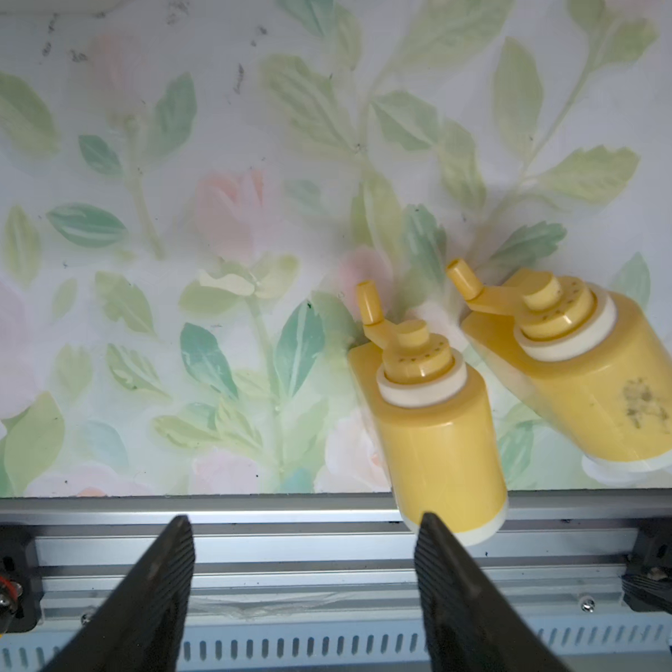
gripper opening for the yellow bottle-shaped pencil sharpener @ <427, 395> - 0.044 meters
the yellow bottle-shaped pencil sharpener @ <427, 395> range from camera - 0.141 meters
